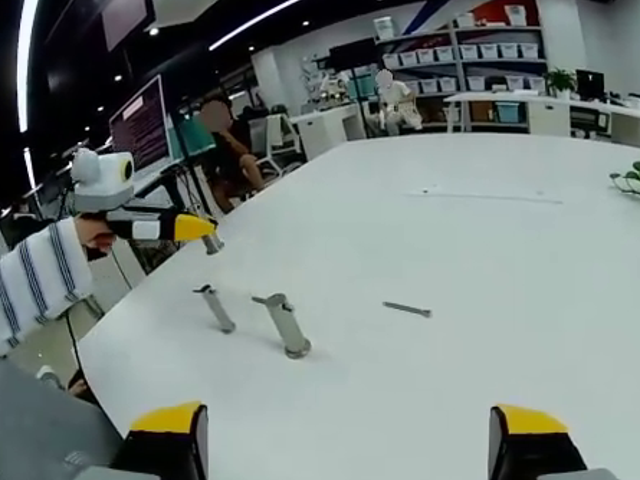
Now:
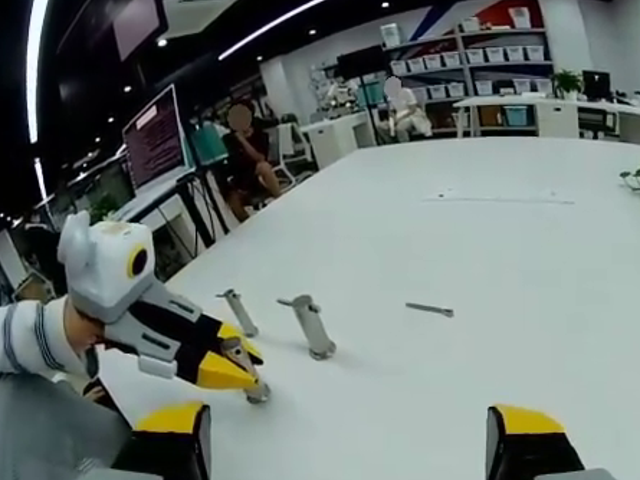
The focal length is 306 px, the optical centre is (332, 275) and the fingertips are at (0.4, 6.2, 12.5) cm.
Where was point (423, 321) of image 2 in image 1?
[401, 320]
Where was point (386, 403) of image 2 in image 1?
[360, 403]
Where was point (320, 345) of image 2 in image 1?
[294, 344]
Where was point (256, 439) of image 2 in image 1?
[233, 434]
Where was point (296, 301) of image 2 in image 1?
[271, 299]
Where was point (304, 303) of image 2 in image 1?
[278, 302]
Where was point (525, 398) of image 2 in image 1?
[518, 397]
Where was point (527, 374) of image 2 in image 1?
[508, 375]
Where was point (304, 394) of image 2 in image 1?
[279, 392]
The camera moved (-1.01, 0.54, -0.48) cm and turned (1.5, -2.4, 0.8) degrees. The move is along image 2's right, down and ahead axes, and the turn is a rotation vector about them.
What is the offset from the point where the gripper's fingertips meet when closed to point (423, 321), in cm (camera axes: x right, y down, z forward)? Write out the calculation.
In image 1: (401, 320)
Lens distortion: small
With the camera's turn undone = (401, 320) rotated by (-1.5, 2.4, -0.8) degrees = (416, 328)
Shift in x = 416 − 423 = -7 px, too small to triangulate
Depth ≈ 29.1 cm
Right of the camera ≈ 9.0 cm
Down from the camera ≈ 4.5 cm
From the fingertips = (right, down, depth) − fingertips = (9.0, 4.5, 29.1) − (0.4, 6.2, 12.5) = (8.6, -1.7, 16.6) cm
Between the fingers? no
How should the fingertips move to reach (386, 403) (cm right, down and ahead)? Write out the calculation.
In image 1: (360, 403)
Lens distortion: too large to triangulate
Depth ≈ 22.6 cm
Right of the camera ≈ 4.3 cm
Down from the camera ≈ 10.1 cm
From the fingertips = (right, down, depth) − fingertips = (4.3, 10.1, 22.6) − (0.4, 6.2, 12.5) = (3.9, 3.9, 10.1) cm
Between the fingers? no
